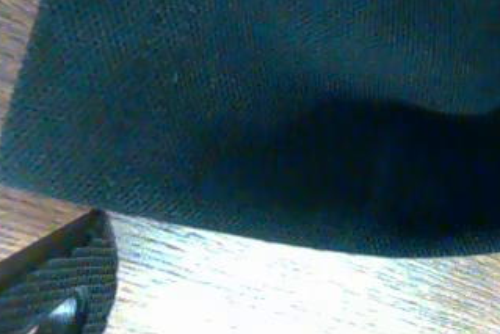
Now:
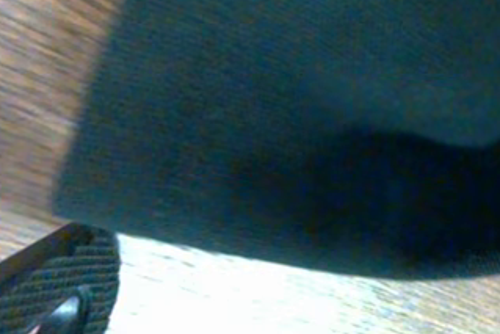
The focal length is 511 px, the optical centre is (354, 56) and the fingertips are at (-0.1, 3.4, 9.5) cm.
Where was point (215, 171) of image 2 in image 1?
[175, 138]
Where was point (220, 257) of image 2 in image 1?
[186, 232]
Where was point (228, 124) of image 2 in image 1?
[188, 88]
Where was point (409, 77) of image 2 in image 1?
[392, 37]
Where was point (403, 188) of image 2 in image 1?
[393, 160]
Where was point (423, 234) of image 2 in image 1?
[414, 208]
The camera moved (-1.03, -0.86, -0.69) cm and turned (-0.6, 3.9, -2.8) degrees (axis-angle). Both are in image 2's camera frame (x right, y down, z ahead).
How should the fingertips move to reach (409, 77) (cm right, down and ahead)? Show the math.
Same point in image 1: (392, 37)
Lens distortion: small
Corrected for the turn = (392, 37) rotated by (0.6, -3.9, 2.8) degrees = (358, 33)
Parallax in x = 358 − 409 = -51 px
Pixels from centre = 358 − 354 = 4 px
Depth = (focal length × move right − pixels from centre × move ahead) ÷ parallax = (511 × (-1.03) − 4 × (-0.69)) ÷ (-51) = (-526.33 − (-2.76)) ÷ (-51) = -523.57 ÷ (-51) = 10.3 cm
Right of the camera = (x − centre x) × depth ÷ focal length = (409 − 354) × 10.3 ÷ 511 = 1.1 cm
Down from the camera = (y − centre y) × depth ÷ focal length = (77 − 56) × 10.3 ÷ 511 = 0.4 cm
From the fingertips = (right, down, depth) − fingertips = (1.1, 0.4, 10.3) − (-0.1, 3.4, 9.5) = (1.2, -3.0, 0.8) cm
Between the fingers? no
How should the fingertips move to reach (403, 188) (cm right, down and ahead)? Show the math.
Same point in image 1: (393, 160)
Lens distortion: small
Corrected for the turn = (393, 160) rotated by (0.6, -3.9, 2.8) degrees = (353, 155)
Parallax in x = 353 − 403 = -50 px
Pixels from centre = 353 − 354 = -1 px
Depth = (focal length × move right − pixels from centre × move ahead) ÷ parallax = (511 × (-1.03) − (-1) × (-0.69)) ÷ (-50) = (-526.33 − 0.69) ÷ (-50) = -527.02 ÷ (-50) = 10.5 cm
Right of the camera = (x − centre x) × depth ÷ focal length = (403 − 354) × 10.5 ÷ 511 = 1.0 cm
Down from the camera = (y − centre y) × depth ÷ focal length = (188 − 56) × 10.5 ÷ 511 = 2.7 cm
From the fingertips = (right, down, depth) − fingertips = (1.0, 2.7, 10.5) − (-0.1, 3.4, 9.5) = (1.1, -0.7, 1.0) cm
Between the fingers? maybe
